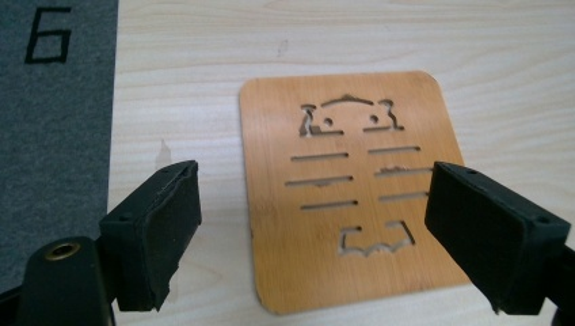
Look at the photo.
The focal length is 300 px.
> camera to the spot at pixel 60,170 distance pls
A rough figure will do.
32 inches
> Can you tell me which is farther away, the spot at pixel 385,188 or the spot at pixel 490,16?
the spot at pixel 490,16
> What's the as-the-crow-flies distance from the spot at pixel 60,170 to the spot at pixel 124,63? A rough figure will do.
32 inches
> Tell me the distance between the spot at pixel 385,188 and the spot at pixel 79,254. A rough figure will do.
6 inches
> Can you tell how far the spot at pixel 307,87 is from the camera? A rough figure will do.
8 inches
